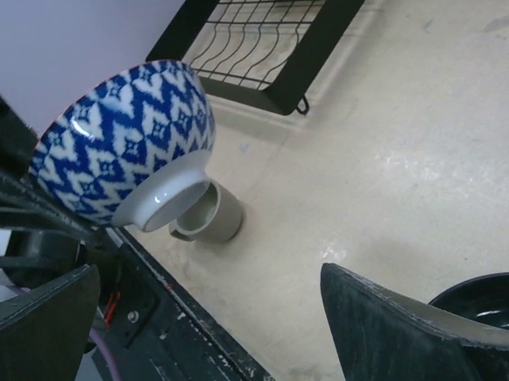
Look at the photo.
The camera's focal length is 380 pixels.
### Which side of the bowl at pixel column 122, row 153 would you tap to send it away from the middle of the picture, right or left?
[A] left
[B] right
B

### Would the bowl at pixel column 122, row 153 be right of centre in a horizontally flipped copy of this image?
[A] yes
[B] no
A

